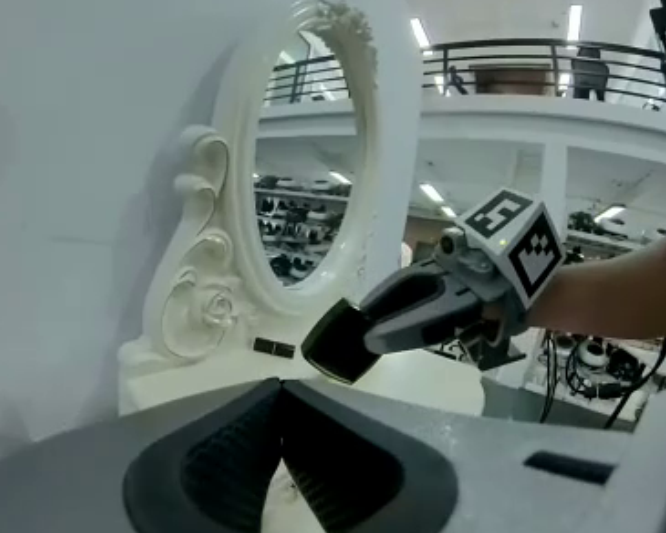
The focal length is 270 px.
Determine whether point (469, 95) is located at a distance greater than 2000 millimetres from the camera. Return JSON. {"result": true}
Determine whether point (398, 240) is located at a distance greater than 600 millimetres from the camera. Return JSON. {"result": true}
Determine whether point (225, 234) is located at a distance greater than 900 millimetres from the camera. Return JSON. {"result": false}
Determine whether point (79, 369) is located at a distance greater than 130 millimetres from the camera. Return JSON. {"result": true}
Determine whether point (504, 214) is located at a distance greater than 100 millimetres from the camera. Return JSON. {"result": true}
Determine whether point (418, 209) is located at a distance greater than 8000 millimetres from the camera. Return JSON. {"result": false}
